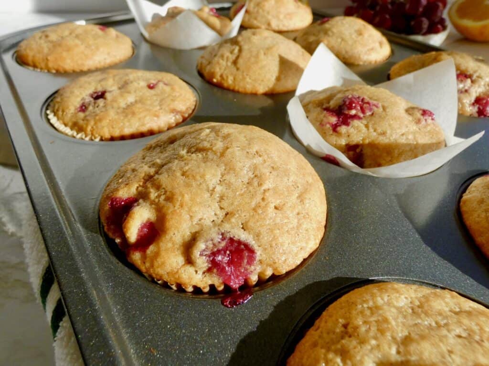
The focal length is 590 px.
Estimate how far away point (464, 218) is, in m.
0.21
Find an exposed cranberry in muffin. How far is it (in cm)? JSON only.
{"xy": [349, 111], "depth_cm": 24.3}
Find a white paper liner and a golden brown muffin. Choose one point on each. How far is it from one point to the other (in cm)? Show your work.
White paper liner: at (406, 86), depth ≈ 26.7 cm
Golden brown muffin: at (215, 207), depth ≈ 19.2 cm
Difference in the image plane ≈ 9.8 cm
Depth difference = 26.7 − 19.2 = 7.5 cm
Distance = √(difference in the image plane² + depth difference²) = √(9.8² + 7.5²) = 12.3 cm
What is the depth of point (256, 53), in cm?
29.0
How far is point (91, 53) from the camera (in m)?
0.30
